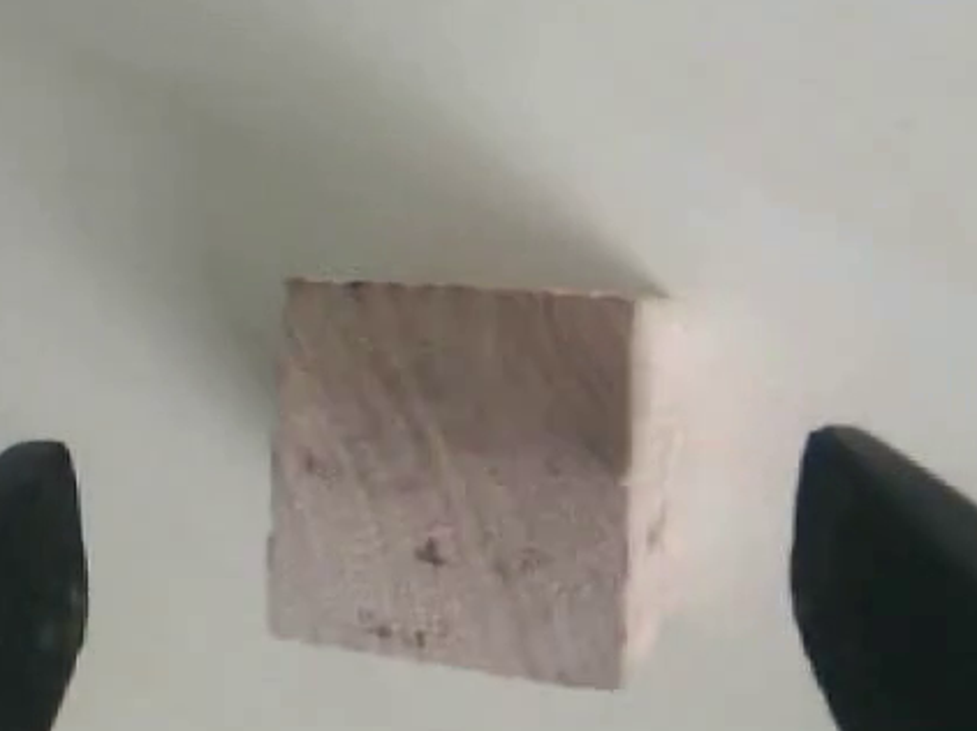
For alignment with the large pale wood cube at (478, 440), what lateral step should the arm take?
right 0.6 cm
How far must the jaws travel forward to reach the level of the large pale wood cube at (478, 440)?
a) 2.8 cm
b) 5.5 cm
a
